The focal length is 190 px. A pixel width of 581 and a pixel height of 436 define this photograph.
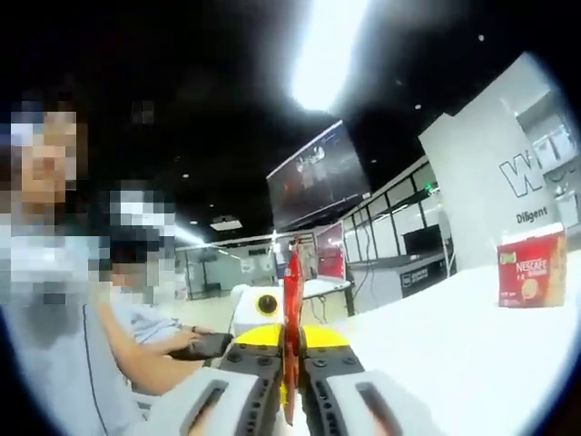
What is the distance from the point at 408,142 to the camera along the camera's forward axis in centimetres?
249.3

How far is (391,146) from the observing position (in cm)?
265.4

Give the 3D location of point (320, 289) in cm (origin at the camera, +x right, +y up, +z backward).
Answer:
(10.7, -20.8, -71.6)

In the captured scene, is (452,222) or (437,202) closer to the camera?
(452,222)

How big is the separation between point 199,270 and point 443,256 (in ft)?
17.399

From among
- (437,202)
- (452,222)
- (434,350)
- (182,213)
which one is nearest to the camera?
(434,350)

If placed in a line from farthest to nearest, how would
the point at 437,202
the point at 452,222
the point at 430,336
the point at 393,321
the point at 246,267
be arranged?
the point at 246,267 > the point at 437,202 > the point at 452,222 > the point at 393,321 > the point at 430,336

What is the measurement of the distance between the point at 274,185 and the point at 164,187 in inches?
116.97

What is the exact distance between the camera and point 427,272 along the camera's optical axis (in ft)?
6.563

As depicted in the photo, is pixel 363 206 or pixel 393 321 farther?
pixel 363 206

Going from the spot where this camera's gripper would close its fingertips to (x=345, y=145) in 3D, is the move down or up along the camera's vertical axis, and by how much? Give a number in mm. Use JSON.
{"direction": "up", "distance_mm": 406}

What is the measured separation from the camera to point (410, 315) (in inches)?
19.73

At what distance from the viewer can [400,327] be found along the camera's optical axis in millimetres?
441

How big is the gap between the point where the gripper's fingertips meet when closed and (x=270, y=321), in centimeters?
9.5

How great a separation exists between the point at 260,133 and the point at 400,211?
11.429 feet

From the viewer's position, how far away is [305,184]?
85.9 centimetres

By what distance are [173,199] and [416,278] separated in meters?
4.365

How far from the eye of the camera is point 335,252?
782mm

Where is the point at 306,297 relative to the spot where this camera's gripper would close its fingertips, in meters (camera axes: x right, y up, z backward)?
(0.039, -0.165, -0.531)

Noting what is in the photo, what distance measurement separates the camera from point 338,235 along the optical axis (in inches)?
30.01

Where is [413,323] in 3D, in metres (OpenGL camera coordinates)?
(0.350, -0.256, -0.431)

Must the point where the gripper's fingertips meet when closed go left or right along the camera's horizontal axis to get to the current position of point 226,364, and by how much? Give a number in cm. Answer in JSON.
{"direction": "left", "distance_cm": 3.8}

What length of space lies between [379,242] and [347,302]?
453.0 cm

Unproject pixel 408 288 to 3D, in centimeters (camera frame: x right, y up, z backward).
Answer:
(138.7, -62.9, -191.9)

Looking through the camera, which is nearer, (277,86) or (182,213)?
(277,86)

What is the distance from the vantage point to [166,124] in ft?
5.353

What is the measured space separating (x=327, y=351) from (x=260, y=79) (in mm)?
2087
